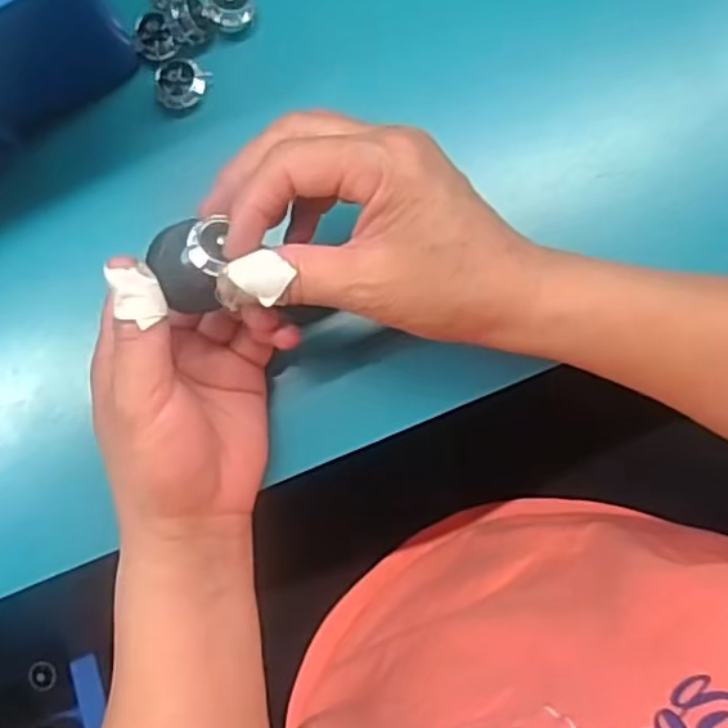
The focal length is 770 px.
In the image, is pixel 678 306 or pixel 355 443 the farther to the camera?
pixel 355 443

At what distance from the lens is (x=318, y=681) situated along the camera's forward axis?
478mm

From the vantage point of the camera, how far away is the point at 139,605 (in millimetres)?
318

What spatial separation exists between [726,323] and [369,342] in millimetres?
155

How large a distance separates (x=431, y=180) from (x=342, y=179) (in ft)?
0.105

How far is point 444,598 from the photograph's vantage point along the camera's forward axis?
1.488ft

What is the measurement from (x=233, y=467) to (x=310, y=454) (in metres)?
0.048

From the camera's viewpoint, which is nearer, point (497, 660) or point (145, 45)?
point (497, 660)

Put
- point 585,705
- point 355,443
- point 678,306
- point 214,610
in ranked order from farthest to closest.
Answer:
point 355,443 → point 214,610 → point 678,306 → point 585,705

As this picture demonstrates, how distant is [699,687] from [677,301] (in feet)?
0.434

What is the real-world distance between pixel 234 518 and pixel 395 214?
149 mm

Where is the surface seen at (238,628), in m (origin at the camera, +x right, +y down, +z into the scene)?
(-0.055, 0.113, 0.339)

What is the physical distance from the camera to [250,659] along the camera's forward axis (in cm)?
34.5

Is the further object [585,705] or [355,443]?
[355,443]

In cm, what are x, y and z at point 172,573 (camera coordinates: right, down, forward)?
(-7.8, 8.4, 31.5)

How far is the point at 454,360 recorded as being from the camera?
36.7 cm

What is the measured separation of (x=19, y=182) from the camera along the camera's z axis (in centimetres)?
38.7

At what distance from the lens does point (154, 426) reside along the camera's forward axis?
11.86 inches

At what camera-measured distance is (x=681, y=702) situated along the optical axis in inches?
9.40

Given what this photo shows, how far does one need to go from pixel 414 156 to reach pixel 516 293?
0.063m

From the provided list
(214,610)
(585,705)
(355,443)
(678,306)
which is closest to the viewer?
(585,705)

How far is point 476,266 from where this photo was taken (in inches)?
11.13

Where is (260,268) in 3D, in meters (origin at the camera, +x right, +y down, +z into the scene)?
(-0.040, -0.037, 0.291)
